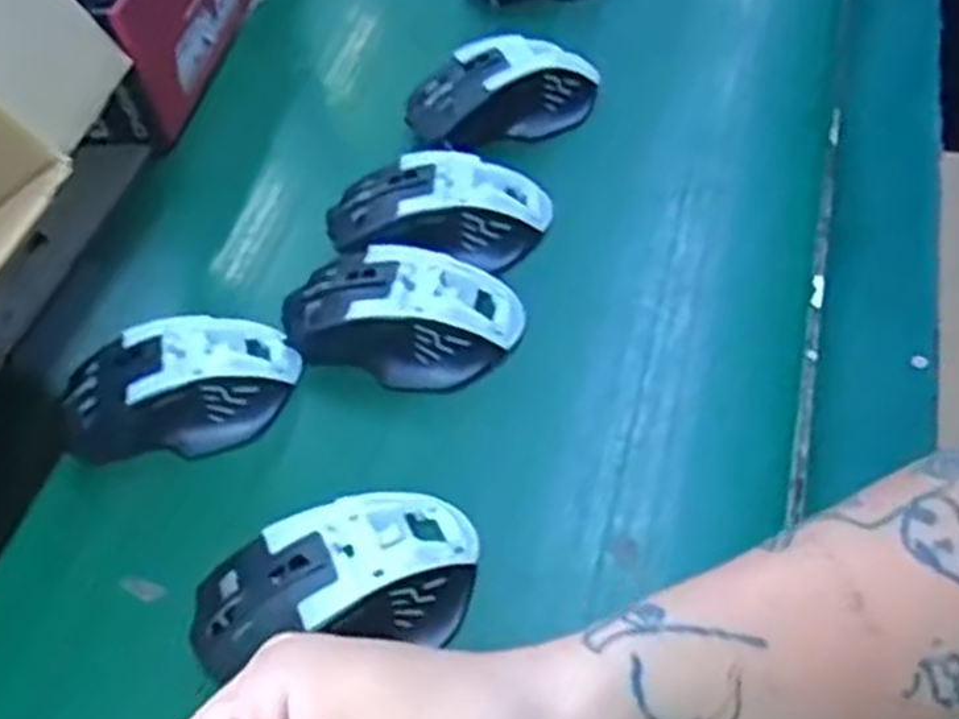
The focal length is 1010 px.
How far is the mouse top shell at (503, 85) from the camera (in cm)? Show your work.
Edges: (406, 104), (600, 79)
Physical size ~ 11.5 cm
Size in pixels = sqrt((600 - 406)**2 + (104 - 79)**2) = 196 px
Distance from the camera = focal length * physical size / size in pixels = 1010 * 11.5 / 196 = 59.3 cm
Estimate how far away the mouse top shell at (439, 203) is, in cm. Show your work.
Edges: (339, 196), (550, 225)
Physical size ~ 11.1 cm
Size in pixels = sqrt((550 - 339)**2 + (225 - 196)**2) = 213 px
Distance from the camera = focal length * physical size / size in pixels = 1010 * 11.1 / 213 = 52.6 cm
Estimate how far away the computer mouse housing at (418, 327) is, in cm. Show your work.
Edges: (302, 285), (510, 353)
Physical size ~ 10.6 cm
Size in pixels = sqrt((510 - 302)**2 + (353 - 285)**2) = 219 px
Distance from the camera = focal length * physical size / size in pixels = 1010 * 10.6 / 219 = 48.9 cm
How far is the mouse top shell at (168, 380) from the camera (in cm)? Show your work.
Edges: (64, 394), (299, 380)
Physical size ~ 11.2 cm
Size in pixels = sqrt((299 - 64)**2 + (394 - 380)**2) = 235 px
Distance from the camera = focal length * physical size / size in pixels = 1010 * 11.2 / 235 = 48.1 cm
